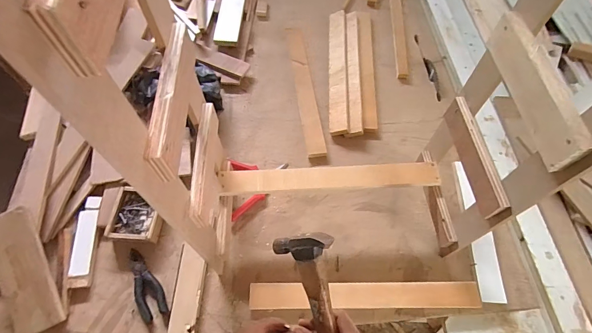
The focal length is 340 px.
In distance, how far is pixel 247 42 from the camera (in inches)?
37.67

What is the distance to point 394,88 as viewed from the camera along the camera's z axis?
88.9cm

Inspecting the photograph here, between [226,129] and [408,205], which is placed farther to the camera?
[226,129]

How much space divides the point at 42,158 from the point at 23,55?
692 mm

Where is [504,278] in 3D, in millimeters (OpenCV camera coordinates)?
(420, 225, 675)

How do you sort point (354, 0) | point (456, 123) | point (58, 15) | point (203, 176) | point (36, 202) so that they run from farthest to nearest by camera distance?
point (354, 0) > point (36, 202) > point (456, 123) > point (203, 176) > point (58, 15)

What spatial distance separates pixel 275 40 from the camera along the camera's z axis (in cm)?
98.4

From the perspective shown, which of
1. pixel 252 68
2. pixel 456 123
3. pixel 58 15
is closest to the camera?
pixel 58 15

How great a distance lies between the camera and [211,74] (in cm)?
84.6

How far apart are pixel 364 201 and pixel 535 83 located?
17.11 inches

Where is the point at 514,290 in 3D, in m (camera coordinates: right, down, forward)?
(0.423, 0.241, 0.652)

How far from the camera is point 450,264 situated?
67.4 cm

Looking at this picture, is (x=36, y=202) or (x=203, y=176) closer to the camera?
(x=203, y=176)

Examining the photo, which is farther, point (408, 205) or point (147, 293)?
point (408, 205)

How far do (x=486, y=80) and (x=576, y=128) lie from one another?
18.0cm

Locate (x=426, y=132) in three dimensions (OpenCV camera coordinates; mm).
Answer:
(312, -82, 805)

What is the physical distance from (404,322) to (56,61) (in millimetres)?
1396

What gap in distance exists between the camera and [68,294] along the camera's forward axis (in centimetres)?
63.2

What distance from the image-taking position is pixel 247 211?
0.725 meters

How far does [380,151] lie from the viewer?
0.806 metres

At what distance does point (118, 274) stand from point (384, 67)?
809mm

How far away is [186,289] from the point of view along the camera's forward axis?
0.631 m

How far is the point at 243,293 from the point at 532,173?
513 mm
